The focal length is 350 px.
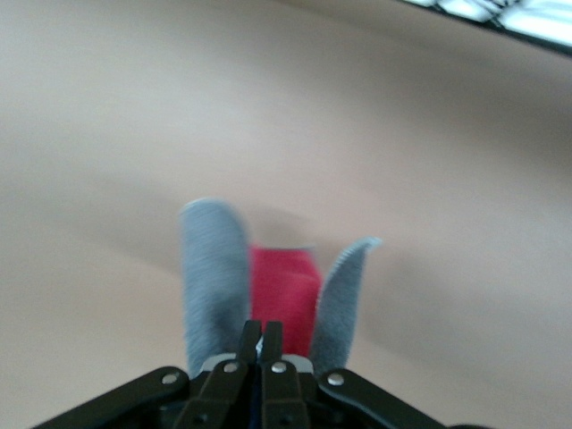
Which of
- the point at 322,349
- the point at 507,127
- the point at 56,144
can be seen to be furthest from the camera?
the point at 56,144

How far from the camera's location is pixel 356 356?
0.42 m

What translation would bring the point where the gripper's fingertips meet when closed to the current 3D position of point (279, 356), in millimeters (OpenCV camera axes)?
(7, -7, -35)

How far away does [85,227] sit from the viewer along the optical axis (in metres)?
0.45

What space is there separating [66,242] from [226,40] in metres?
0.33

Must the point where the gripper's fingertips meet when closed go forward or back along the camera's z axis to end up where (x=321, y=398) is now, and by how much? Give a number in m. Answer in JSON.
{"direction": "back", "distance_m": 0.057}

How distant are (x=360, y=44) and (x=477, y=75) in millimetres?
133

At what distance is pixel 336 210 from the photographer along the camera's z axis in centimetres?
40.8

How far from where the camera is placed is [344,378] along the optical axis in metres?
0.11

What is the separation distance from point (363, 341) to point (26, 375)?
0.47 m

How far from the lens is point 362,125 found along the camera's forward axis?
395 mm

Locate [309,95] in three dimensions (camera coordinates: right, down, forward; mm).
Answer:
(25, -139, 398)

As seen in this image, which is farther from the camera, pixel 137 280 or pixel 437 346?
pixel 137 280

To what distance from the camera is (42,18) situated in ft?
1.40

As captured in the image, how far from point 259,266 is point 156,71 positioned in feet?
1.03

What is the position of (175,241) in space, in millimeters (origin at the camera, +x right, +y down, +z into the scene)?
(-141, 32, 433)

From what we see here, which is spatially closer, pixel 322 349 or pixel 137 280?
pixel 322 349

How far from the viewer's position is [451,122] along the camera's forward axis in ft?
1.26

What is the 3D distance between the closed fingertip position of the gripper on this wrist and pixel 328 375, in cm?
5.8

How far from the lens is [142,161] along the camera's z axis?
0.43 meters

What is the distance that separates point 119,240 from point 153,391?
0.39 meters

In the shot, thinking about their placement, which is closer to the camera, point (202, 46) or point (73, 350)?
point (202, 46)

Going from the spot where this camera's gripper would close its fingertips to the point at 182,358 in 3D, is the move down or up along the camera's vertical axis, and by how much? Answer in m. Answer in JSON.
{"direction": "down", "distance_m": 0.125}

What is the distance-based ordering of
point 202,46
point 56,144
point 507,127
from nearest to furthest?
1. point 507,127
2. point 202,46
3. point 56,144

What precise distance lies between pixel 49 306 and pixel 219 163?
1.005 ft

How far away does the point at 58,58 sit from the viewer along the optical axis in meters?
0.43

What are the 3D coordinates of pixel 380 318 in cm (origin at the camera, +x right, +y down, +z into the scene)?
(11.0, 12.3, 41.3)
